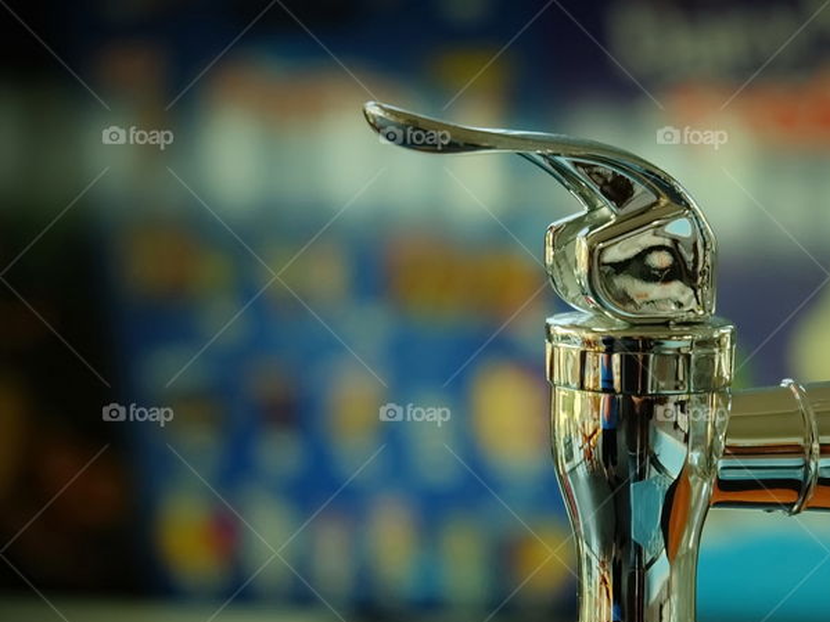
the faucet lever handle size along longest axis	5.0 cm
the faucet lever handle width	2.0 cm
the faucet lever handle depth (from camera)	28.5 cm
